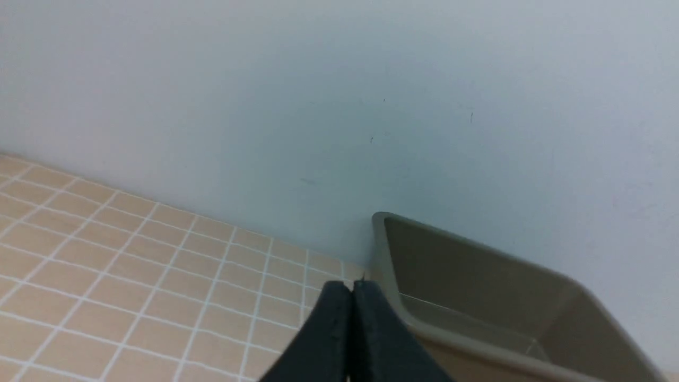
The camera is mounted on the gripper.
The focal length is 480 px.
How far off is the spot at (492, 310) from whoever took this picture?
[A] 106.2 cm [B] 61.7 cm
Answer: B
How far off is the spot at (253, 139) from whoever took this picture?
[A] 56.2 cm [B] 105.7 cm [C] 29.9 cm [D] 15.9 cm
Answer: A
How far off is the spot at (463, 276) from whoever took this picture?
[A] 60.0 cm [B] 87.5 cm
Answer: A
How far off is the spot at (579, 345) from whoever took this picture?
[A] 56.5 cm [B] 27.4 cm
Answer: A
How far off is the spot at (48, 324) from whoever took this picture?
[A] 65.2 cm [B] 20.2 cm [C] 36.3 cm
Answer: C
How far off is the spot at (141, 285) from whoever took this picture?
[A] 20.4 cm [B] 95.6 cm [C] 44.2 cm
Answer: C
